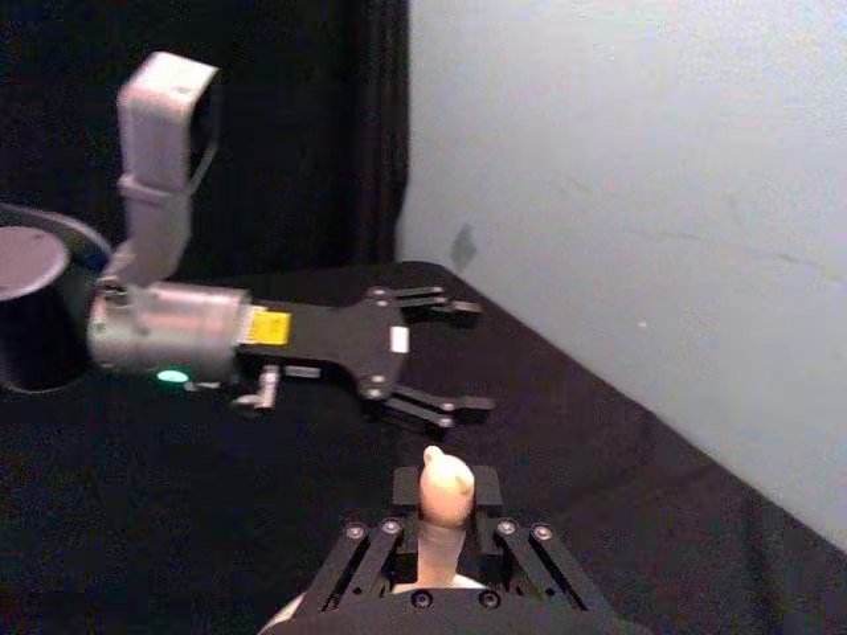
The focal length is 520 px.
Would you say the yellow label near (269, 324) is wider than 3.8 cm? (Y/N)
N
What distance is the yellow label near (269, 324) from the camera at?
approximately 30.4 cm
